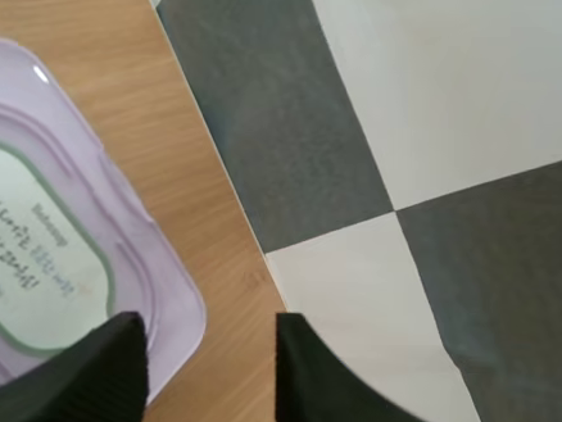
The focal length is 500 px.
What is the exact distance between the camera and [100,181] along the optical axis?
151mm

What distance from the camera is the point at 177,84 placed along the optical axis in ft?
0.884

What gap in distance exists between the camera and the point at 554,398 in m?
0.189

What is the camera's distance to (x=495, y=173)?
18.0cm

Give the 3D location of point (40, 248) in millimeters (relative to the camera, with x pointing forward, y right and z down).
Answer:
(136, -67, 10)

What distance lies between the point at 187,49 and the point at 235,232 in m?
0.104

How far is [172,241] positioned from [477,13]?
16.4 cm

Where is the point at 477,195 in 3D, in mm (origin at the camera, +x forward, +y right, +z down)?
(191, 75, -6)

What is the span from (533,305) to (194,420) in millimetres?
152

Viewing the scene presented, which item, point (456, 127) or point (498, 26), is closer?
point (498, 26)

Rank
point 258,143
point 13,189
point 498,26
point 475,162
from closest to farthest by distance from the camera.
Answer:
point 13,189
point 498,26
point 475,162
point 258,143

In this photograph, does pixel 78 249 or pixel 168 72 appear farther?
pixel 168 72

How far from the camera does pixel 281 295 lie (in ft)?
0.923

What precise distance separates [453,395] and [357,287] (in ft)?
0.213

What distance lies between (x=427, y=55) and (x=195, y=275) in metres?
0.147

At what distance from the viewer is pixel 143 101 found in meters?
0.252

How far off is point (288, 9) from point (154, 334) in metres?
0.159

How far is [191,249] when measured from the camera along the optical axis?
250 millimetres

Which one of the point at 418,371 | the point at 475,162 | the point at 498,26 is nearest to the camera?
the point at 498,26

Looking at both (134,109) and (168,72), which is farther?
(168,72)

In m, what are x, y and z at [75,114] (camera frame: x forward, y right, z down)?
(0.148, -0.062, -0.029)

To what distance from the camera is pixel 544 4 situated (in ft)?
0.486

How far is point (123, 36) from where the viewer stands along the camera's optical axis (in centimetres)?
25.4
